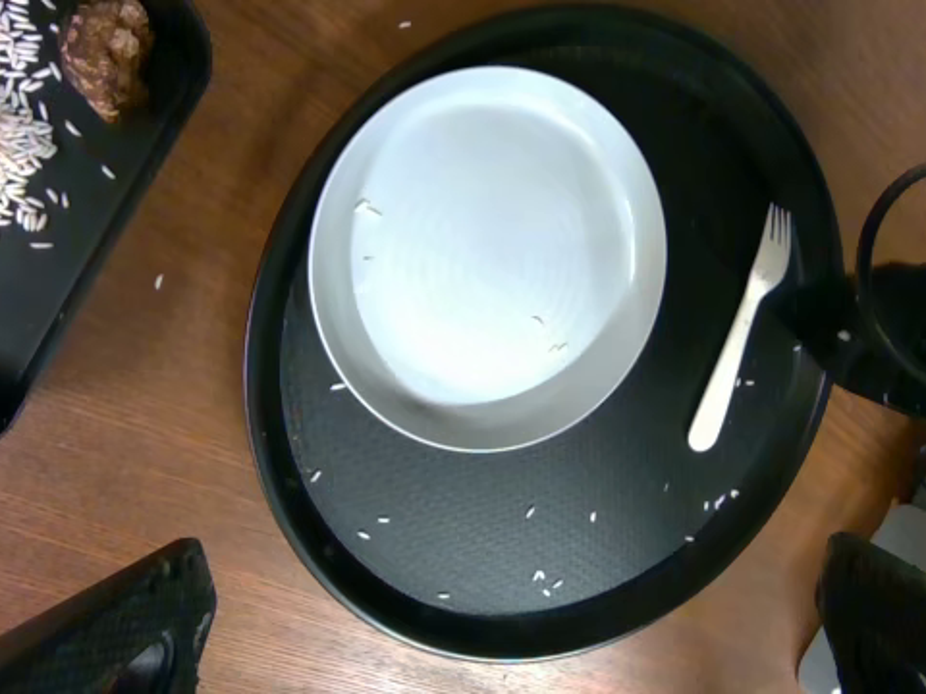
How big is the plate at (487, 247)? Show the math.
True span ~ 19.4 cm
Edges: (487, 68), (487, 450)
Span in the image = 450 - 68 = 382 px
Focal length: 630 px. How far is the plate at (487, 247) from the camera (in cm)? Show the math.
Distance = focal length * true span / span in the image = 630 * 19.4 / 382 = 32.0 cm
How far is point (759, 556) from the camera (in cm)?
46.7
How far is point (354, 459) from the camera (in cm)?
31.8
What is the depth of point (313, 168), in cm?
26.8
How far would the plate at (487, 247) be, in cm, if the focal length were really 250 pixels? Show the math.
Distance = focal length * true span / span in the image = 250 * 19.4 / 382 = 12.7 cm
